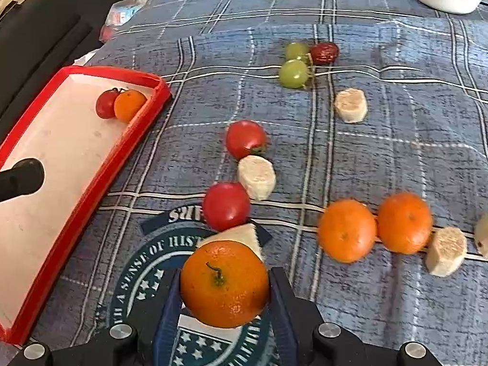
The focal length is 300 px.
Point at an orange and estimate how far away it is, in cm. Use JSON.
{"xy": [223, 279], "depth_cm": 10.2}
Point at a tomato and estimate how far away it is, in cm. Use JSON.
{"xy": [226, 200], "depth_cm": 19.0}
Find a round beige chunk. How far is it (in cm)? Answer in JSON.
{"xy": [448, 248], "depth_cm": 12.9}
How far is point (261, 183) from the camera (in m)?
0.190
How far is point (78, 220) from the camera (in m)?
0.229
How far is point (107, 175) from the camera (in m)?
0.245
